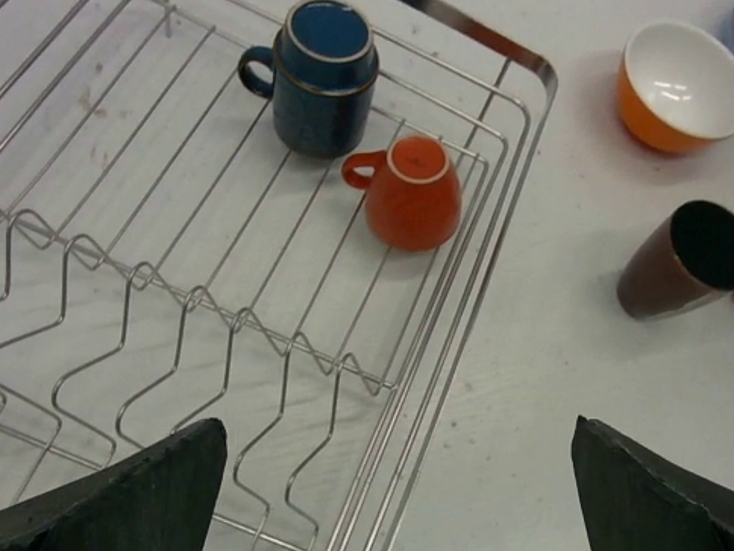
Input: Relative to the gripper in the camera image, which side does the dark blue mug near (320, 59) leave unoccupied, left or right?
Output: right
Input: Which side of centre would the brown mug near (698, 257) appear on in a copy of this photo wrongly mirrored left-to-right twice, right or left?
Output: right
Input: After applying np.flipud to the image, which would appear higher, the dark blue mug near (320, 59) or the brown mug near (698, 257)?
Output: the brown mug
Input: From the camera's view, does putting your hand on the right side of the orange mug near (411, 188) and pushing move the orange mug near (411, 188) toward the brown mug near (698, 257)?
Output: no
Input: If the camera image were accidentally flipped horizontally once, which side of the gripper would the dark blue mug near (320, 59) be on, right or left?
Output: right
